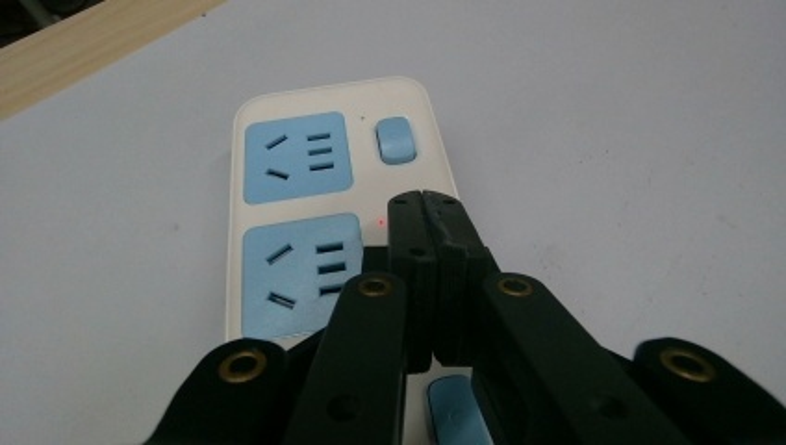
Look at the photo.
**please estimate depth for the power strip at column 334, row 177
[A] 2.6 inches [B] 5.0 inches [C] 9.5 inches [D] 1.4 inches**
B

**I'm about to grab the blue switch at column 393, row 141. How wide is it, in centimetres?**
1.2 centimetres

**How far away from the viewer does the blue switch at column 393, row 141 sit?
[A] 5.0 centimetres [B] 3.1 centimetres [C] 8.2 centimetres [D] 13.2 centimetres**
D

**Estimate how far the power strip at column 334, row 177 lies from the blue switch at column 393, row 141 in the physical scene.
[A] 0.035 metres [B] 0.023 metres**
B

